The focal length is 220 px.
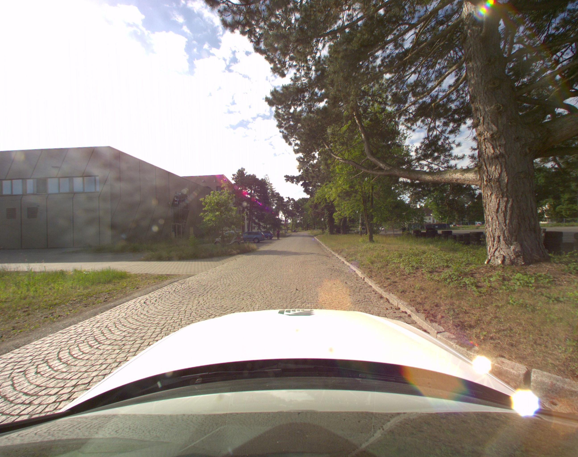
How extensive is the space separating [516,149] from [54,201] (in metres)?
33.6

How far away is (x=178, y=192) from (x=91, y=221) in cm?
1294

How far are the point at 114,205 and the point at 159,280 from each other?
2077 cm

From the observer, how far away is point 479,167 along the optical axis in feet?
17.9

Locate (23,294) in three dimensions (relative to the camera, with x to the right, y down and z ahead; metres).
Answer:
(-7.07, 1.74, 5.66)

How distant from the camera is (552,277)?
3993mm

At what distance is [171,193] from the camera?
31.4 meters

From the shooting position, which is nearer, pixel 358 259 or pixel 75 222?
pixel 358 259

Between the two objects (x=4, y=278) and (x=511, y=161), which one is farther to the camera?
(x=4, y=278)

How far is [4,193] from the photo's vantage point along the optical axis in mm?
22312

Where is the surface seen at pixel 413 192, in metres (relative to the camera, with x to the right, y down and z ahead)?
(8.18, -2.33, 14.74)

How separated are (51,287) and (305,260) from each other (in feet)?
28.1

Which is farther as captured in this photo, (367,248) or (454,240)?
(454,240)

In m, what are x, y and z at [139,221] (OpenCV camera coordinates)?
(-17.90, -0.61, 25.22)

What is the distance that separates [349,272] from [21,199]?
3325 cm

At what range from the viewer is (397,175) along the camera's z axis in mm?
9317

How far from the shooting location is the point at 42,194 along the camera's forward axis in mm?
21812

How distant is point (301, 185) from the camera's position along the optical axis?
110 feet

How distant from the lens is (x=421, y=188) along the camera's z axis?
43.5ft

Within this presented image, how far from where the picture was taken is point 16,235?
2209 cm

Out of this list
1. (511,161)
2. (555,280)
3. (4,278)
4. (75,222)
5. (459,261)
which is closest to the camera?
(555,280)

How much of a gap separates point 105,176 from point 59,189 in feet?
26.0

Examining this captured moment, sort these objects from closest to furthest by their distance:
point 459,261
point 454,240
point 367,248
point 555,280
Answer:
point 555,280 < point 459,261 < point 367,248 < point 454,240
